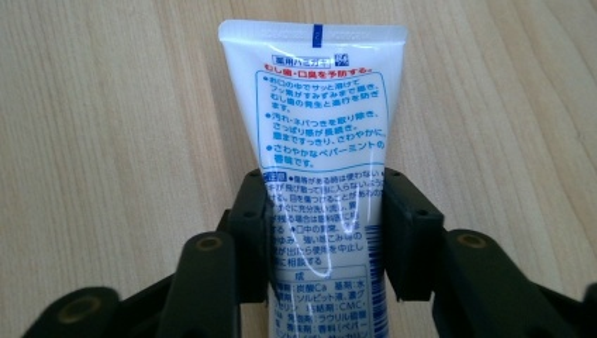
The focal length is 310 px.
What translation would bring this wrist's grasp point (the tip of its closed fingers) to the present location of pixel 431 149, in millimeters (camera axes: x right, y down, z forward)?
(45, -14, 11)

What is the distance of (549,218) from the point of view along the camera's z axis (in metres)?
0.125

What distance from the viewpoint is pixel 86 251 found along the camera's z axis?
0.383 ft

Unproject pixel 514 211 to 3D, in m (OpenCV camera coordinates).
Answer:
(0.088, 0.018, 0.124)

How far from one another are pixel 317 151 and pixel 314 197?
0.012 m

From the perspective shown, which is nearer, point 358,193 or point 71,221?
point 358,193

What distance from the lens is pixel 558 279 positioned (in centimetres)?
12.4

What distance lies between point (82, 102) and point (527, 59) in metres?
0.179

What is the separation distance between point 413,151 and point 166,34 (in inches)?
4.23

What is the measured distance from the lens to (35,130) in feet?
0.383

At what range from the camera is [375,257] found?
0.268ft

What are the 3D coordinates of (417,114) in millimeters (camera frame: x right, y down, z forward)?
(48, -22, 123)

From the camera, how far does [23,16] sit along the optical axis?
0.386 ft

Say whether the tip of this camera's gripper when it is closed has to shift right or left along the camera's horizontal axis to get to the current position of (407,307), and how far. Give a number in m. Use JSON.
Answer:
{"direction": "right", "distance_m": 0.034}

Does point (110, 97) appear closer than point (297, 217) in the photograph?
No

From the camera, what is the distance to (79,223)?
0.383 ft

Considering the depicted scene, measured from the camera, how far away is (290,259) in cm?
8.0

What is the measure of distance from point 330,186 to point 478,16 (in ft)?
0.335

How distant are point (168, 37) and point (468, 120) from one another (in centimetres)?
12.4

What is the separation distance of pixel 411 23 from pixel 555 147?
0.257 feet

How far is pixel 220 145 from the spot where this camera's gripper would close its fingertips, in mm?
43

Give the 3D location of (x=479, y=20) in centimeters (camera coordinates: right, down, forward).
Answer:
(7.4, -6.0, 12.4)

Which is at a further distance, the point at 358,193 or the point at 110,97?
the point at 110,97

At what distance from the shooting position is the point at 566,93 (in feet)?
0.412

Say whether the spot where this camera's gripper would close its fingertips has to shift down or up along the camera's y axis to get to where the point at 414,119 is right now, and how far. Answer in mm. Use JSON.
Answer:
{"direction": "up", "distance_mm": 27}
